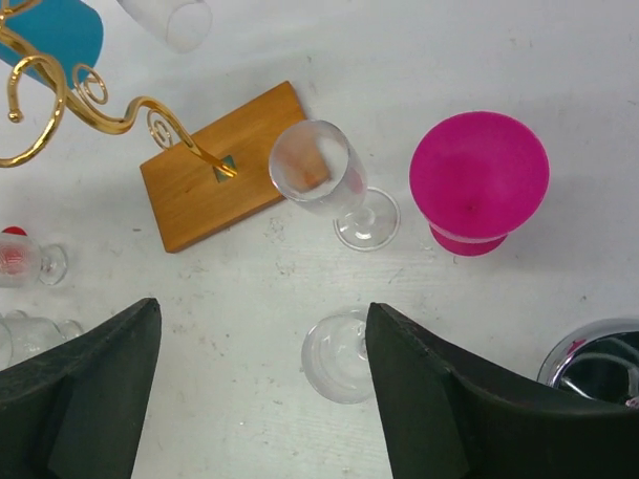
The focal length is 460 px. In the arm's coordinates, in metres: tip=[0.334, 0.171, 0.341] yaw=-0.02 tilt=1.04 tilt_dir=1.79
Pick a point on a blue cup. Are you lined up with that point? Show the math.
Blue cup: at (62, 28)
Going straight down, the gripper lands at: (391, 306)
Error right in the picture ≈ -0.233 m
Error up in the picture ≈ 0.228 m
Picture right, in the arm's axes = (cos(yaw), sin(yaw)) = (cos(-0.02), sin(-0.02)) = (1.000, -0.020)
Picture up, in the arm's axes = (-sin(yaw), cos(yaw)) = (0.020, 1.000)
Move = error right × picture right + error up × picture up = -0.233 × (1.000, -0.020) + 0.228 × (0.020, 1.000) = (-0.228, 0.233) m
Target = tip + move = (0.334, 0.171) + (-0.228, 0.233) = (0.106, 0.404) m
Length of the move = √((-0.228)² + 0.233²) = 0.326 m
Lined up (within 0.02 m)? 0.326 ≥ 0.02, so no
